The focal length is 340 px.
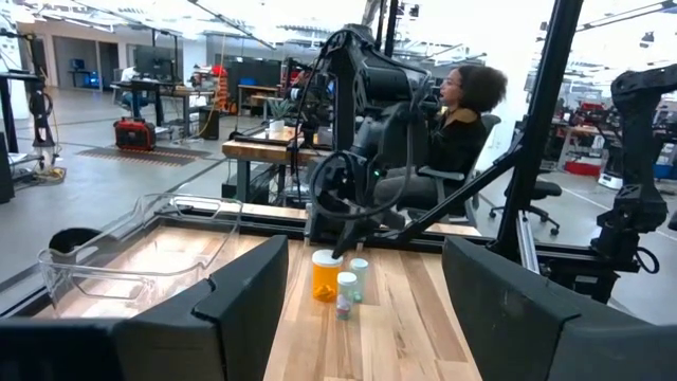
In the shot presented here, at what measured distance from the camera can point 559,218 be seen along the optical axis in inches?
139.08

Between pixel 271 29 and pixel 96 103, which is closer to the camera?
pixel 271 29

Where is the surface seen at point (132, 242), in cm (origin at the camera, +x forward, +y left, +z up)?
(61.7, 37.8, -9.0)

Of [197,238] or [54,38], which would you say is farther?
[54,38]

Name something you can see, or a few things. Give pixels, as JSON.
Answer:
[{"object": "person", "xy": [464, 106]}]

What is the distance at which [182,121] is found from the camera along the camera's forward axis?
5.092 meters

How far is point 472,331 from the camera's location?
8.8 centimetres

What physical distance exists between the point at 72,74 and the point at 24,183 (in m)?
2.371

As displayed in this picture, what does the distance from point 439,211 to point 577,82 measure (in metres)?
5.201

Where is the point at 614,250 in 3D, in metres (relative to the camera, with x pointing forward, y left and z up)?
(0.727, -0.587, -0.122)

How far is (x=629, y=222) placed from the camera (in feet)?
2.314

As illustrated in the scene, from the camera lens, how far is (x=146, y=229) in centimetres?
65.7

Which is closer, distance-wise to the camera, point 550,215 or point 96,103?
point 550,215

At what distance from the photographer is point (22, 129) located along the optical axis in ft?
12.513

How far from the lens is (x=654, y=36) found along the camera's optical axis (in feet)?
14.037

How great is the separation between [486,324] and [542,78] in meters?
0.679

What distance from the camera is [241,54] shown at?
15.098 feet

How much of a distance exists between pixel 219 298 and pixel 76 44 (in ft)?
20.545
